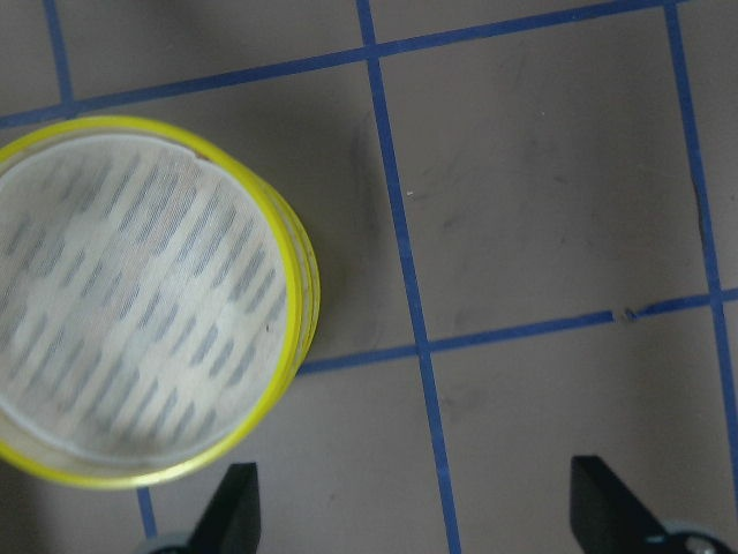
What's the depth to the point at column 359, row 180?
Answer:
16.5 inches.
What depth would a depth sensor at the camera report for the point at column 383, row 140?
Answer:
16.5 inches.
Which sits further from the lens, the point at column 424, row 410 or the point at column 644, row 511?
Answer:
The point at column 424, row 410.
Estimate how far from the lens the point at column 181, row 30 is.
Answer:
16.3 inches.
